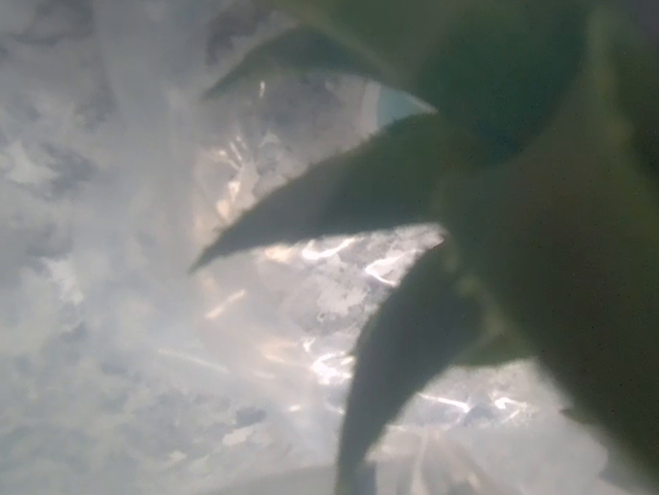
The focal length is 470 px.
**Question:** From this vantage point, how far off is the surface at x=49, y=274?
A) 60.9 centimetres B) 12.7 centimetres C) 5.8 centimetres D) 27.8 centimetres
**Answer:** B) 12.7 centimetres

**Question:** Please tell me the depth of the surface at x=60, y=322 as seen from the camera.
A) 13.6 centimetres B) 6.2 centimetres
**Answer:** A) 13.6 centimetres

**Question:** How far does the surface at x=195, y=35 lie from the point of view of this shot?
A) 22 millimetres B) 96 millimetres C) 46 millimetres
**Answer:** B) 96 millimetres

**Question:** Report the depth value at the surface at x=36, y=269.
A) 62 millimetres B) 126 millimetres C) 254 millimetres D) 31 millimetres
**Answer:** B) 126 millimetres

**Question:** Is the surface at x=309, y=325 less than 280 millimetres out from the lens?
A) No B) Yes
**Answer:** B) Yes

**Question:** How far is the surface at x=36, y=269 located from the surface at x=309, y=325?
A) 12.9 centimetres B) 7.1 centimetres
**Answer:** B) 7.1 centimetres

